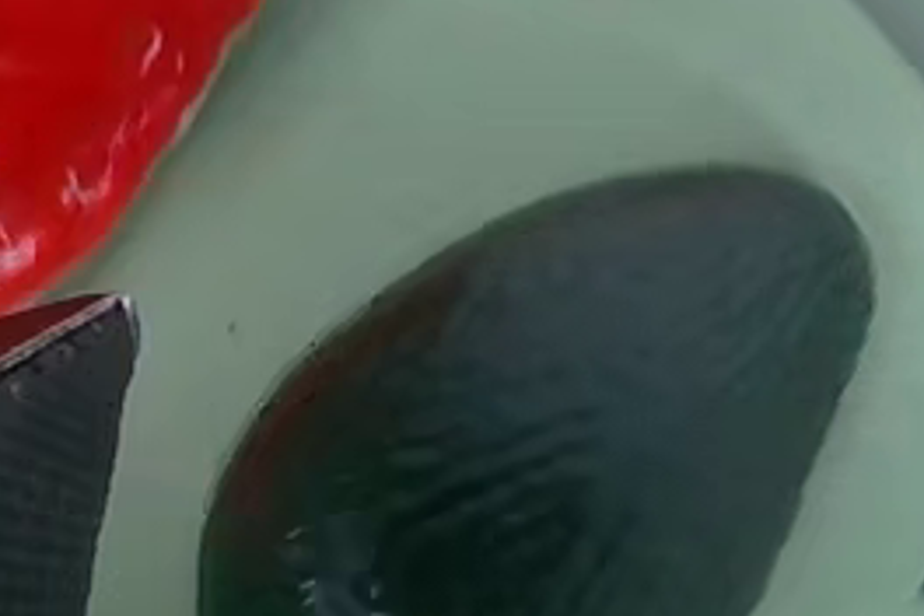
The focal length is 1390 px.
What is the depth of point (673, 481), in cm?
14.1
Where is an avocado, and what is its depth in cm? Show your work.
Location: (537, 481)
Opposite edges: (291, 372), (769, 573)
Size in the image = sqrt((769 - 291)^2 + (573 - 372)^2) = 519 px
Actual size ≈ 5.6 cm
Distance = focal length * actual size / size in the image = 1390 * 5.6 / 519 = 15.0 cm
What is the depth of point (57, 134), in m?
0.183
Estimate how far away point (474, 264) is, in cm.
15.9
